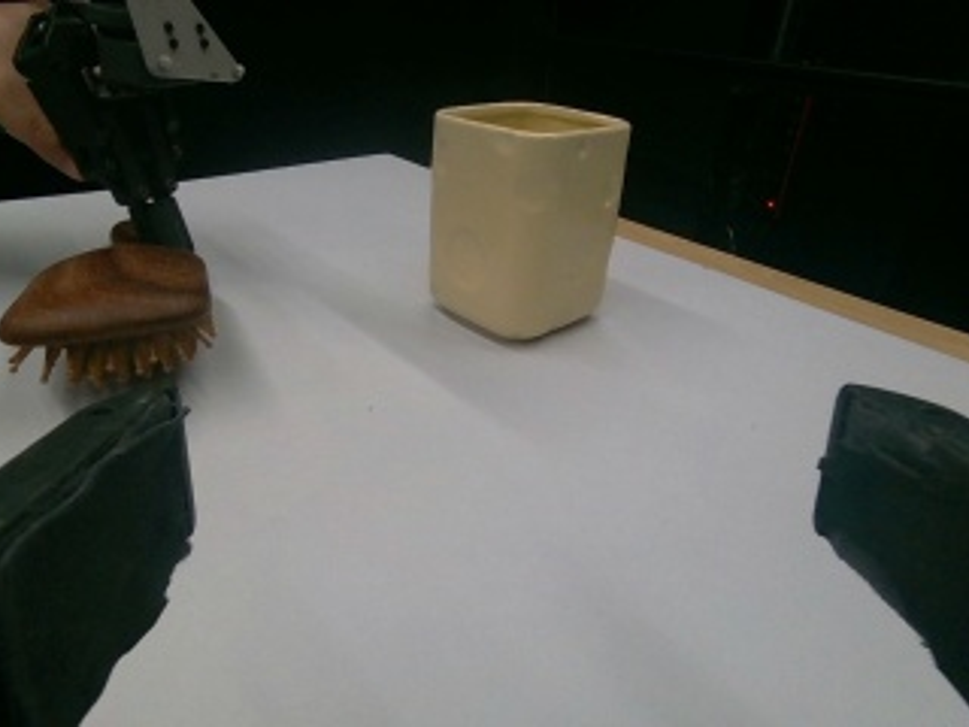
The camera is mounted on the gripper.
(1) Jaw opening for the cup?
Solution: It measures about 9.7 cm.
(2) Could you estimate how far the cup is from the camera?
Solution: It's 30.3 cm away.
